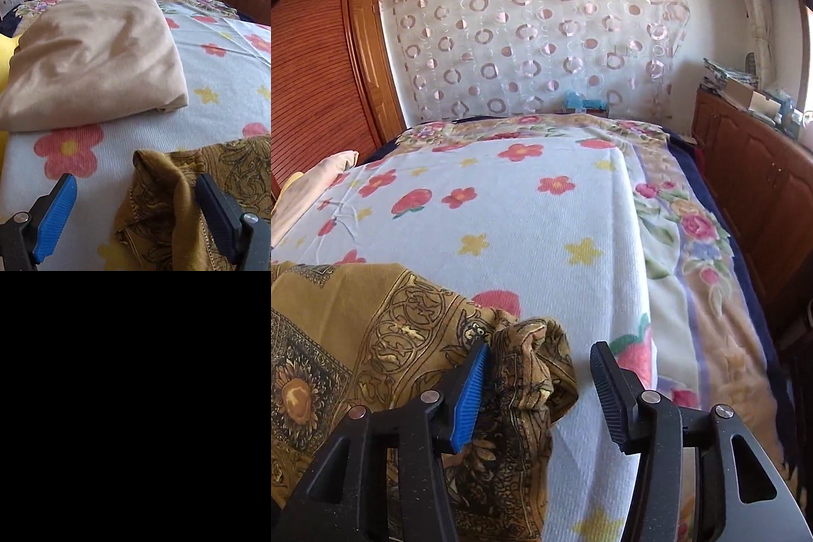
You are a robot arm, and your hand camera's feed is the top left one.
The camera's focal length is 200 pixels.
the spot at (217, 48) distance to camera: 22.8 centimetres
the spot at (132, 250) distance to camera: 10.2 centimetres
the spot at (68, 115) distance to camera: 14.5 centimetres
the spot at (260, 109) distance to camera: 16.9 centimetres
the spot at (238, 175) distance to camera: 11.5 centimetres
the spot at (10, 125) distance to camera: 14.0 centimetres
